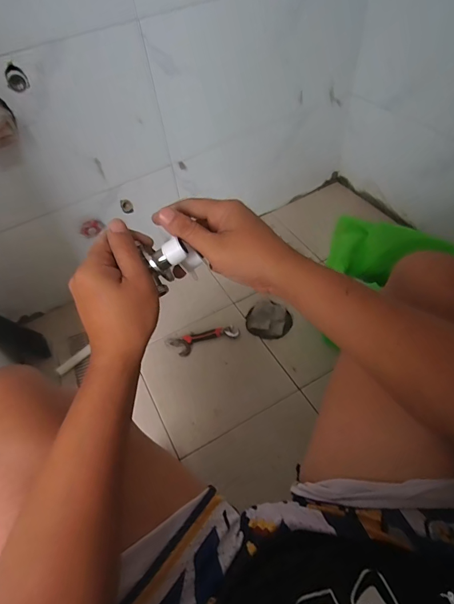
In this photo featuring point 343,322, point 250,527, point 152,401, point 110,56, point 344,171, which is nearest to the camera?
point 343,322

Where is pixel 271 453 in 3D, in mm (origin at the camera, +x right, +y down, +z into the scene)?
(90, 309, 725)

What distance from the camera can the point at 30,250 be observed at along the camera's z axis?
0.872 metres

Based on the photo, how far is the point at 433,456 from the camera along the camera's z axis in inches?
13.34

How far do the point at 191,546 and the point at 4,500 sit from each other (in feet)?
0.586

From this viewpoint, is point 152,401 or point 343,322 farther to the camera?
point 152,401

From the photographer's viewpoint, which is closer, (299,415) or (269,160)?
(299,415)

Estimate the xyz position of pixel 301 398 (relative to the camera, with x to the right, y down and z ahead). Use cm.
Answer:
(16.6, 21.6, 79.2)

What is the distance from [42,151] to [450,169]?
958 millimetres

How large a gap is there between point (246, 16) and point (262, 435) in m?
0.944

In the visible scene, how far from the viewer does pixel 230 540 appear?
1.267ft

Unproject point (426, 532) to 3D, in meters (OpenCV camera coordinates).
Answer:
(0.194, 0.224, 0.346)

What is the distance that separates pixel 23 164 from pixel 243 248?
652 millimetres

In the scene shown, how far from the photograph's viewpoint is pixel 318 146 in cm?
114.7

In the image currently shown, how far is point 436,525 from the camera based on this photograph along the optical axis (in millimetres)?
344

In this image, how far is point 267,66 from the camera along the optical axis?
0.907 meters

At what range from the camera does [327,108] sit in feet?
3.500

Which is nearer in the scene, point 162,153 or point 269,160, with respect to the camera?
point 162,153

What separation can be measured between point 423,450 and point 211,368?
1.869 ft

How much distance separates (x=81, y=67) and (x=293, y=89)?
554 millimetres

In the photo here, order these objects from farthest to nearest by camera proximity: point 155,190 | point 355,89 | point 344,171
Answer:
1. point 344,171
2. point 355,89
3. point 155,190

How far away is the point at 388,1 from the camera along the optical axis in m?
0.847

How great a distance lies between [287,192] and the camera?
1214 millimetres
